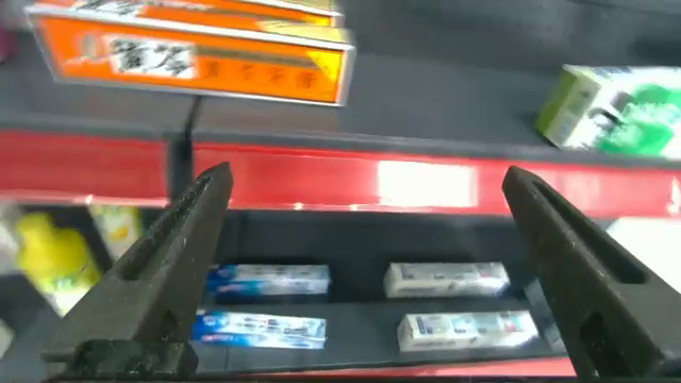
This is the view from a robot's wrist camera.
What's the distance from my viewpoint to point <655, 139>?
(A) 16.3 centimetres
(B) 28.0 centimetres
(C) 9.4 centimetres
(B) 28.0 centimetres
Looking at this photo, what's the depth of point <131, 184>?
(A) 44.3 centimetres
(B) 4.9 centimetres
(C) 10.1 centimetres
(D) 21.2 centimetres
(D) 21.2 centimetres
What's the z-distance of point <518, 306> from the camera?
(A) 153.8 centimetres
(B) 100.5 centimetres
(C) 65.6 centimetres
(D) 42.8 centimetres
(C) 65.6 centimetres
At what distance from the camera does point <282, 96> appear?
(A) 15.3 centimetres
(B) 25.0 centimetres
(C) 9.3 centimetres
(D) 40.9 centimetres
(B) 25.0 centimetres
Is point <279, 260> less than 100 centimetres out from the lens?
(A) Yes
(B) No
(A) Yes
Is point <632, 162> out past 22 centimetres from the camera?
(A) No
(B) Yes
(B) Yes
